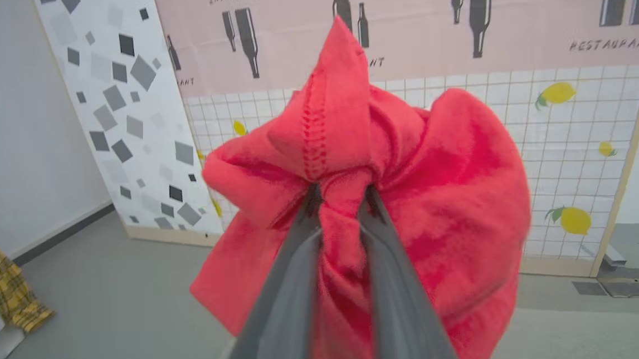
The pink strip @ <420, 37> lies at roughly 0.62 m from the camera.
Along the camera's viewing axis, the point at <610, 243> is 0.82 m out.
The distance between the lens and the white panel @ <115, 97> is 0.94 m.
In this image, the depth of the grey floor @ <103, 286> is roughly 1.04 m.
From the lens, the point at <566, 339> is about 0.29 m away.
